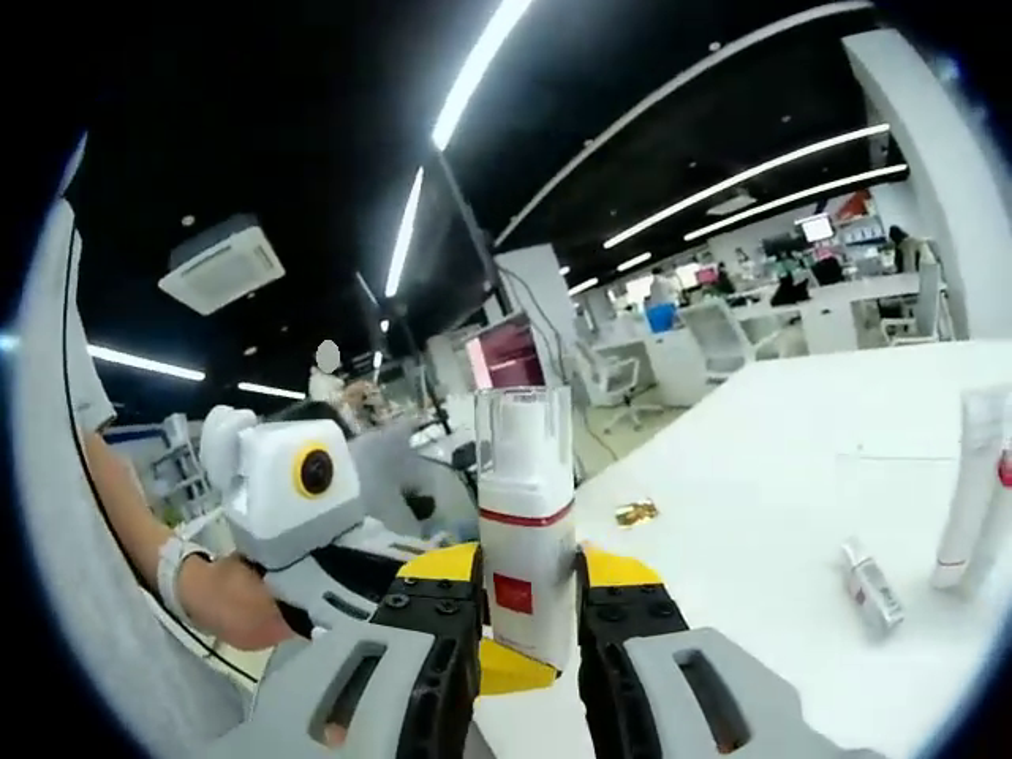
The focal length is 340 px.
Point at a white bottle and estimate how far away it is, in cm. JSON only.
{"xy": [525, 422], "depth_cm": 9.4}
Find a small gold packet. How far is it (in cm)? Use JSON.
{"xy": [638, 513], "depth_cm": 47.0}
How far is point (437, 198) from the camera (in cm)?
59.9
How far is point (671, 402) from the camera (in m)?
2.83
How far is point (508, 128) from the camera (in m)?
2.05
